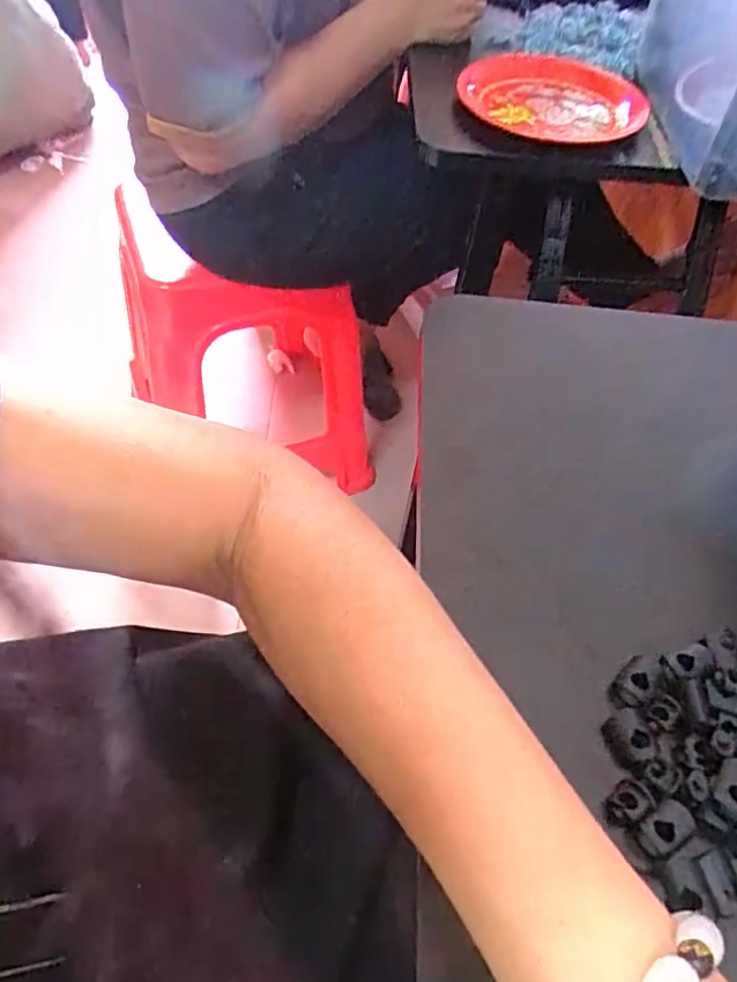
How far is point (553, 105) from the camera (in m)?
0.60
